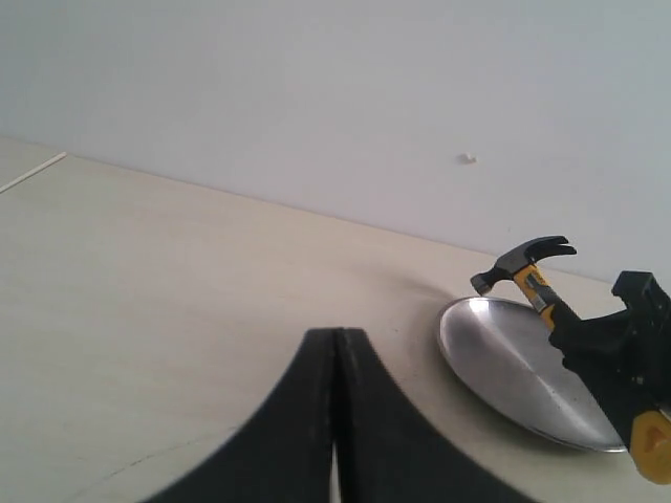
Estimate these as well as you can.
Camera-to-spot at pixel (501,133) range, in millimetres? 675 mm.
distance from the spot at pixel (450,215) to the spot at pixel (38,461), in millimetres? 569 mm.
camera to the spot at pixel (369,315) distance pls
Measure in millimetres. 526 mm.
Distance, the spot at pixel (501,133) to the spot at pixel (369,315), in millimetres? 317 mm.
From the camera's point of view, is the spot at pixel (555,22) more than 300 mm away? Yes.
